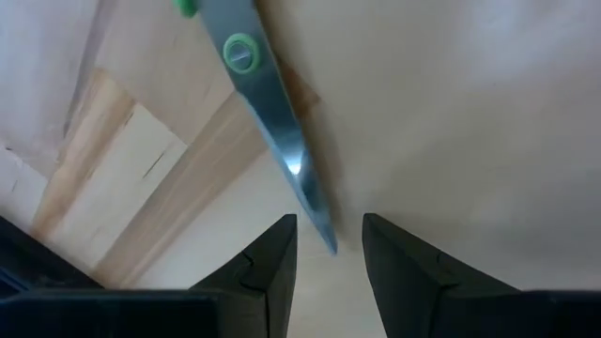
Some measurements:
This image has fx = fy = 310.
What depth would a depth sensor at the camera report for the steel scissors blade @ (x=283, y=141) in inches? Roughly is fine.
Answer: ~4 inches
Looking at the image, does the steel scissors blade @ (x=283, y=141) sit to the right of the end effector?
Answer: no
